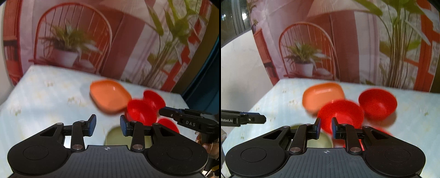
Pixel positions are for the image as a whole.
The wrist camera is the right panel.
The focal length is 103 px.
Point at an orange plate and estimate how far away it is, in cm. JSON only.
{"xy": [322, 96], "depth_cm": 39.4}
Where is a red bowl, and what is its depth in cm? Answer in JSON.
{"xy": [341, 113], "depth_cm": 30.0}
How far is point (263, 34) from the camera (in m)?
0.567
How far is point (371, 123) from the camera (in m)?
0.266
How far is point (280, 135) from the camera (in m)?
0.070
